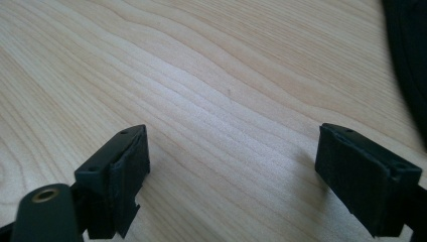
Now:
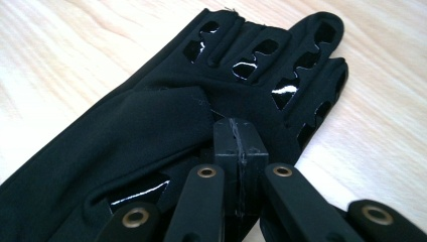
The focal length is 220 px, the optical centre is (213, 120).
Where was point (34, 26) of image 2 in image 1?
[57, 23]
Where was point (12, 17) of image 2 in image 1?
[34, 17]
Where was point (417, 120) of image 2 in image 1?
out of view
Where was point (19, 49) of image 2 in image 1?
[44, 44]
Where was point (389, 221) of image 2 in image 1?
on the gripper
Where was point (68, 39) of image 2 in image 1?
[93, 32]
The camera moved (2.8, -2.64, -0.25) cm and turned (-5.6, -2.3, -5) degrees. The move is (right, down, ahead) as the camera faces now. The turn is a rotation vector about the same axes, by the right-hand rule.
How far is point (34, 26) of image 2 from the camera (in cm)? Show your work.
In image 1: (57, 23)
Lens distortion: small
Corrected for the turn = (57, 23) rotated by (5.6, 2.3, 5) degrees = (72, -14)
Shift in y = -14 - 26 = -40 px
Pixels from centre = -14 - 120 = -134 px
Depth = (focal length * move down - pixels from centre * move ahead) / shift = (220 * (-2.64) - (-134) * (-0.25)) / (-40) = (-580.8 - 33.5) / (-40) = -614.3 / (-40) = 15.4 cm
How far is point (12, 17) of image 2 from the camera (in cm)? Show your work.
In image 1: (34, 17)
Lens distortion: small
Corrected for the turn = (34, 17) rotated by (5.6, 2.3, 5) degrees = (50, -22)
Shift in y = -22 - 17 = -39 px
Pixels from centre = -22 - 120 = -142 px
Depth = (focal length * move down - pixels from centre * move ahead) / shift = (220 * (-2.64) - (-142) * (-0.25)) / (-39) = (-580.8 - 35.5) / (-39) = -616.3 / (-39) = 15.8 cm
